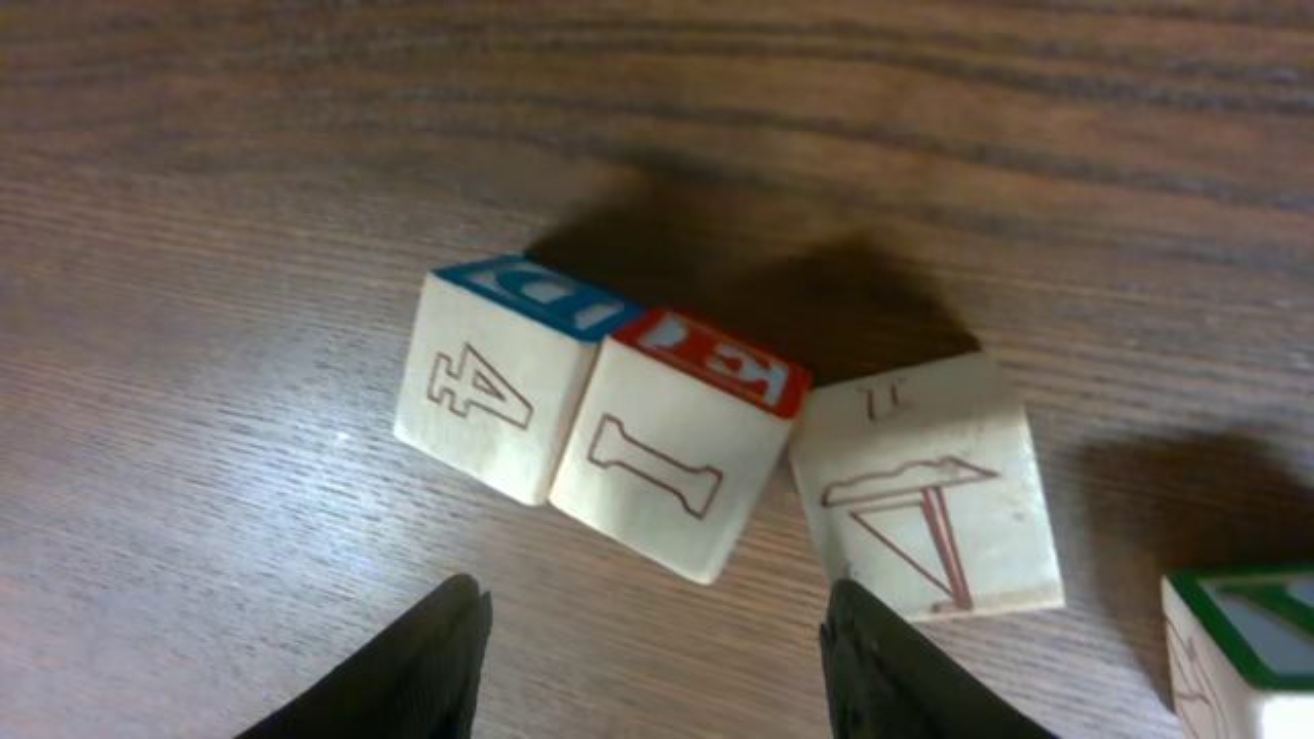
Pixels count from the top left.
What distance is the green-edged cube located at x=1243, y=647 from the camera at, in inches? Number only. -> 3.6
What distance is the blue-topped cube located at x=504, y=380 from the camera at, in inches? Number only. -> 4.1
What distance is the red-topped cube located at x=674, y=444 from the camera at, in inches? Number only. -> 3.9
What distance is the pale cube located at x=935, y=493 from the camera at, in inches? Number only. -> 3.5
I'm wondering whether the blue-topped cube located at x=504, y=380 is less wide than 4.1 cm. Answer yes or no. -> Yes
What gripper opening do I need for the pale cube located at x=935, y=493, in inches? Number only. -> 1.2
